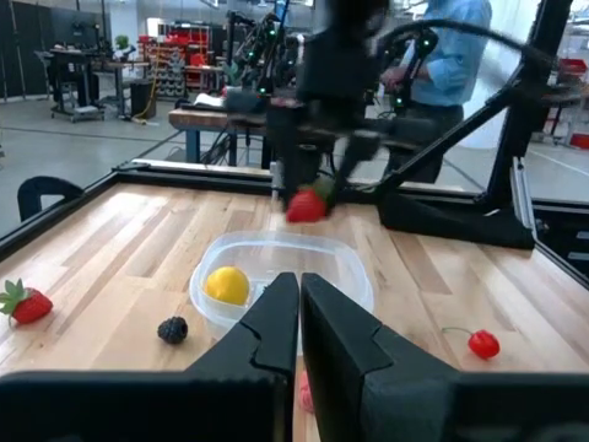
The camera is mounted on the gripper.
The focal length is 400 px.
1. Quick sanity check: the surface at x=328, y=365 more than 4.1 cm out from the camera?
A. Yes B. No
A. Yes
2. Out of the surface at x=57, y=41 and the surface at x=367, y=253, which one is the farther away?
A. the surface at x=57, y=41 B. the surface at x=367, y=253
A. the surface at x=57, y=41
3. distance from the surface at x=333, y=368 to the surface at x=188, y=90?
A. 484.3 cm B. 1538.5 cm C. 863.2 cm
A. 484.3 cm
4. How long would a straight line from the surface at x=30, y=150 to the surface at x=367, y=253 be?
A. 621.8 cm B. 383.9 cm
B. 383.9 cm
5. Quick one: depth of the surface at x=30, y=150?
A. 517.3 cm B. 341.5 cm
B. 341.5 cm
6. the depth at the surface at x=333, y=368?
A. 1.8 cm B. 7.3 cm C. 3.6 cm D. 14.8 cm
B. 7.3 cm
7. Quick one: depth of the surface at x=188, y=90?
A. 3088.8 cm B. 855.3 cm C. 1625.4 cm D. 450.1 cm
D. 450.1 cm
